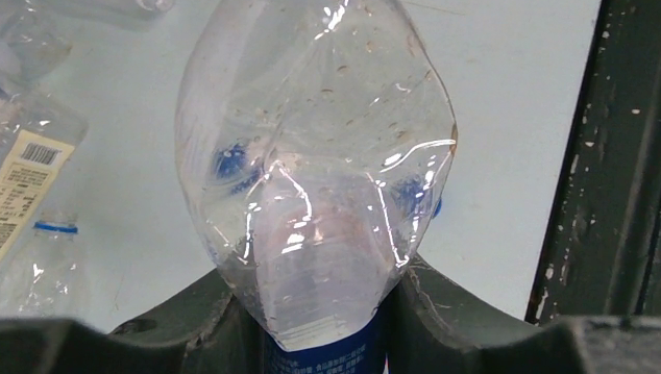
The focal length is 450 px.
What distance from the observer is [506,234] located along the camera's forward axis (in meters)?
0.32

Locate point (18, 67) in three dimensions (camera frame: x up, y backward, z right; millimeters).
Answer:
(108, -404, -282)

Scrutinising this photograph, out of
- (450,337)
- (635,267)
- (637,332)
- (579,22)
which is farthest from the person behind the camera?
(579,22)

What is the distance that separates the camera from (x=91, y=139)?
40.5 centimetres

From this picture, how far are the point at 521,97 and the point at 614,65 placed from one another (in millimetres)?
67

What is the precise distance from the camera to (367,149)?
9.0cm

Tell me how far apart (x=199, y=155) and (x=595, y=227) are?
0.30 metres

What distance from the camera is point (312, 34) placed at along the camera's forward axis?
0.261ft

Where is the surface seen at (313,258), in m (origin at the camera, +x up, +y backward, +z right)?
(-0.014, -0.086, -0.003)

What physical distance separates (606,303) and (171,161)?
0.35 metres

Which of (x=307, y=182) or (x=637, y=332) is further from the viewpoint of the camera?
(x=307, y=182)

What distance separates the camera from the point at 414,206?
0.10 meters

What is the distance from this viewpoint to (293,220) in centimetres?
8.4

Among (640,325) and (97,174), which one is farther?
(97,174)

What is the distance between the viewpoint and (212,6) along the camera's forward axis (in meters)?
0.40

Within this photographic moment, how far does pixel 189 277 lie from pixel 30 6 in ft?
0.95

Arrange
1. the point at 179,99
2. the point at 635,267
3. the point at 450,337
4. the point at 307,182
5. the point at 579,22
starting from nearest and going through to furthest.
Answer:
the point at 450,337 < the point at 307,182 < the point at 635,267 < the point at 579,22 < the point at 179,99

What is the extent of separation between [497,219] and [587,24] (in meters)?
0.16

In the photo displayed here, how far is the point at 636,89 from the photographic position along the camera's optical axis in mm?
311

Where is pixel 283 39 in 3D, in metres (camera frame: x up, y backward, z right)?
(0.027, -0.080, -0.009)

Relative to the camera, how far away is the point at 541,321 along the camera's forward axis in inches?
11.88

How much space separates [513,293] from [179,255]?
0.26 meters

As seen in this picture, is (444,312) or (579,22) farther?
(579,22)
